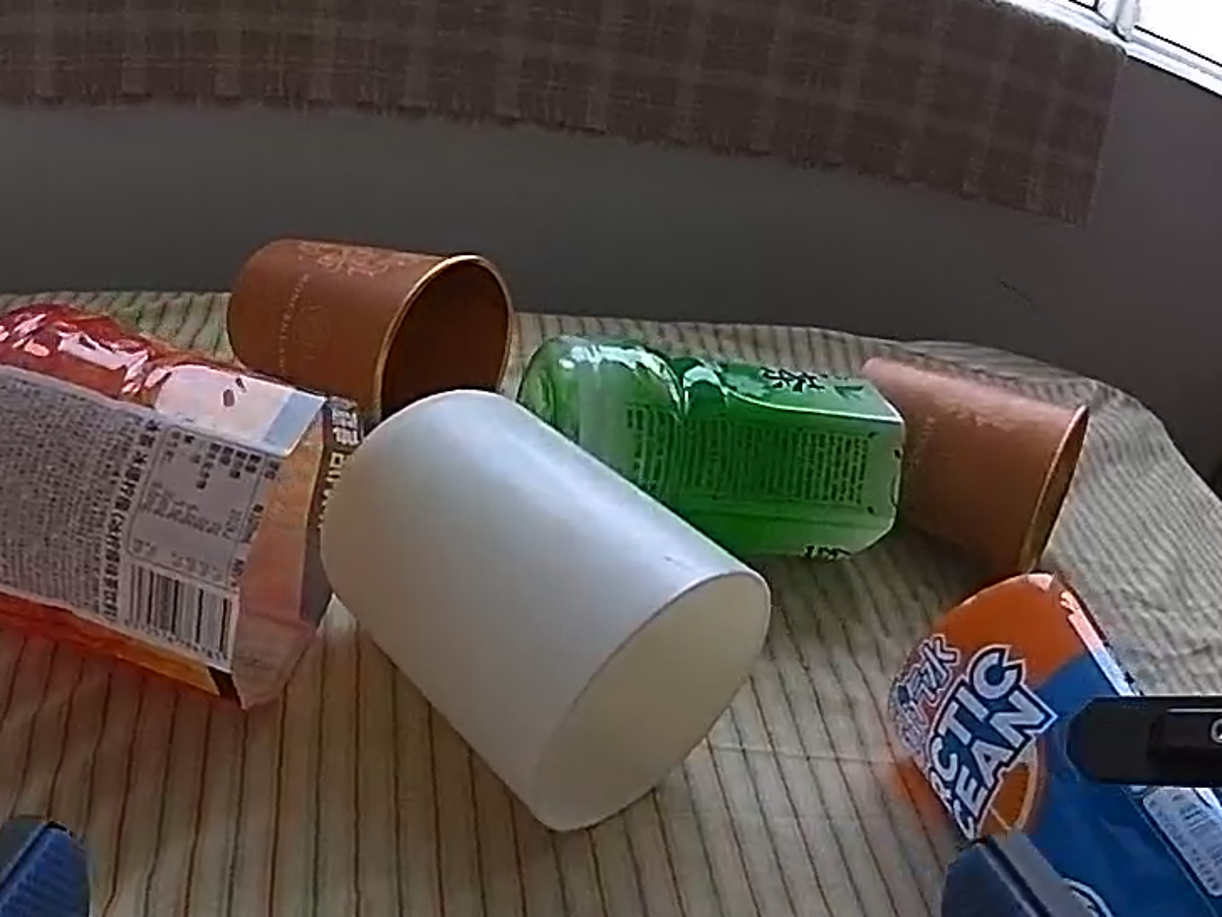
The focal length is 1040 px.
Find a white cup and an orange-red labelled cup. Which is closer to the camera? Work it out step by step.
White cup: pixel (553, 610), depth ≈ 20.7 cm
Orange-red labelled cup: pixel (385, 330), depth ≈ 30.9 cm
Depths: 20.7 < 30.9
Closer: white cup
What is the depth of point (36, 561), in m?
0.21
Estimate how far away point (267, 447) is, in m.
0.21
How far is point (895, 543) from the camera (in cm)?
36.0
